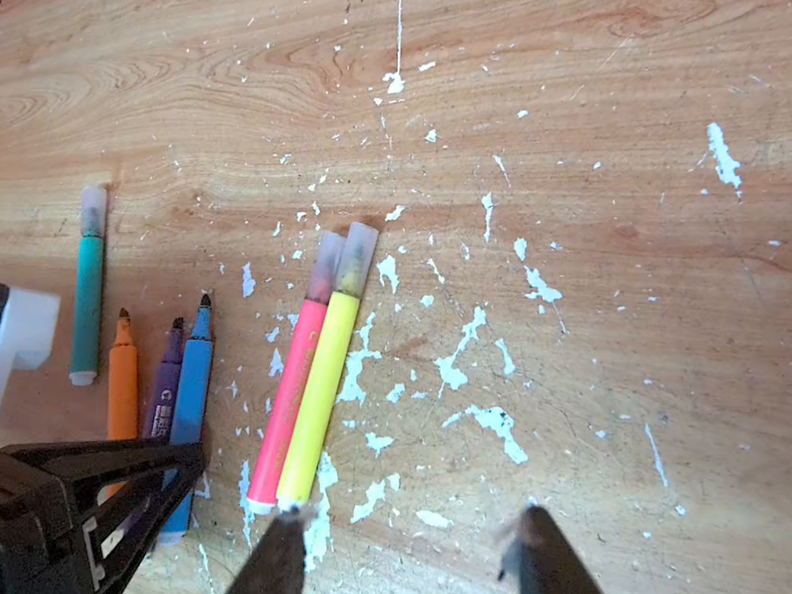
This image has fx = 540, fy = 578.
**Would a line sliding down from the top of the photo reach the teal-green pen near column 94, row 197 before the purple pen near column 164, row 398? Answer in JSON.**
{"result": "yes"}

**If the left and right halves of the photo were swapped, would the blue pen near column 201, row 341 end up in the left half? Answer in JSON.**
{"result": "no"}

